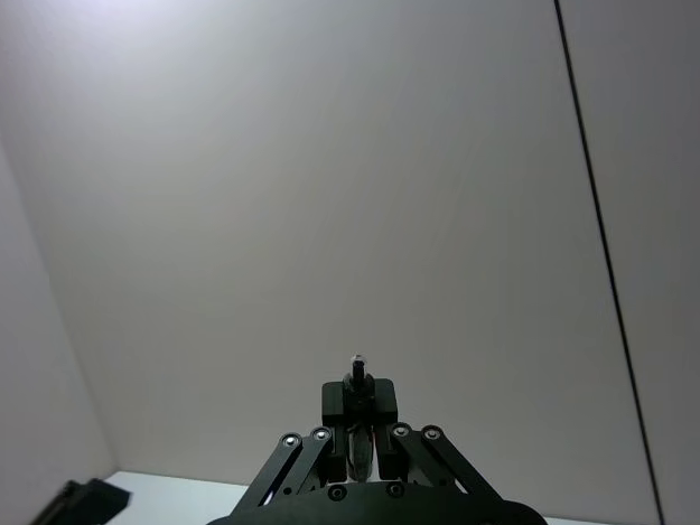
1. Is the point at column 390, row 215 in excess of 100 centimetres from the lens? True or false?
false
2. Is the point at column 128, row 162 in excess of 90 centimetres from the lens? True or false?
false
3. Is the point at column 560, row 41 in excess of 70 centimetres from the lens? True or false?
false
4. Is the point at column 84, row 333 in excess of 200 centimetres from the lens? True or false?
false
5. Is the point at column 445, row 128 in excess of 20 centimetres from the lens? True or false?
true
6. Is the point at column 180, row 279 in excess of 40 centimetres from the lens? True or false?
true
